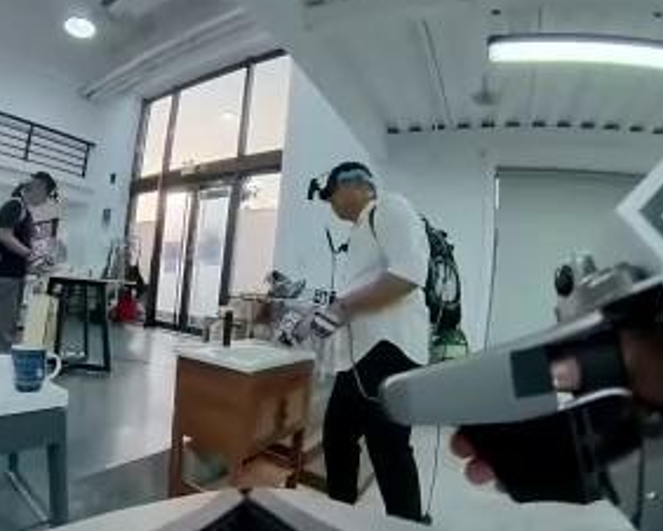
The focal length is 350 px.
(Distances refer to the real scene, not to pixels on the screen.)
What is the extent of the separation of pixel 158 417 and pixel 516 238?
3.44 m

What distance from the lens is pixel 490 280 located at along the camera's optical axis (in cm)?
339.0

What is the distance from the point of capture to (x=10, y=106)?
4.47 m

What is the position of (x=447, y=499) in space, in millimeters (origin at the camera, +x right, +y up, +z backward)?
(776, -1399, -1913)

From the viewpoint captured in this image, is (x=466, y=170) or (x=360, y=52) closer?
(x=360, y=52)

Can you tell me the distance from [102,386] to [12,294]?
0.90 meters

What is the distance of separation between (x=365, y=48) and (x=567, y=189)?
91.91 inches

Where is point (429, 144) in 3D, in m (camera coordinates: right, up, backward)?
(1.033, 1.266, -3.740)

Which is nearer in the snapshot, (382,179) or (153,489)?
(153,489)

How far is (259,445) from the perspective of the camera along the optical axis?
131.3cm

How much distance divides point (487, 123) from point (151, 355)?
161.86 inches

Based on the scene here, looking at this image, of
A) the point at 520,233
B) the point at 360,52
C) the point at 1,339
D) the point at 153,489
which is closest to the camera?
the point at 153,489

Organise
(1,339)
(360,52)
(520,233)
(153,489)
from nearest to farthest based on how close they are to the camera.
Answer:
(153,489) < (1,339) < (360,52) < (520,233)

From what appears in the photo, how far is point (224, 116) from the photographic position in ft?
17.36

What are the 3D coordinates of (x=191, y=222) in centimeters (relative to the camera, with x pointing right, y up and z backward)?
(-213.1, 71.7, -521.4)

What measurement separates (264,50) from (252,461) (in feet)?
18.29

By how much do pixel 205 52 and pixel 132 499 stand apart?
593.7 centimetres

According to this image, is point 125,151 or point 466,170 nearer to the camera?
point 466,170

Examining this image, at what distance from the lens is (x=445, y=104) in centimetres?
317.9

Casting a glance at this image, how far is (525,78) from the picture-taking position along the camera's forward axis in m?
2.65

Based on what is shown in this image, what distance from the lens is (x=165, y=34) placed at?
495.4cm

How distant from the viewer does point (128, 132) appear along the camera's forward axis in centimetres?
583.3

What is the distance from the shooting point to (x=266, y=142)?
490.4 centimetres
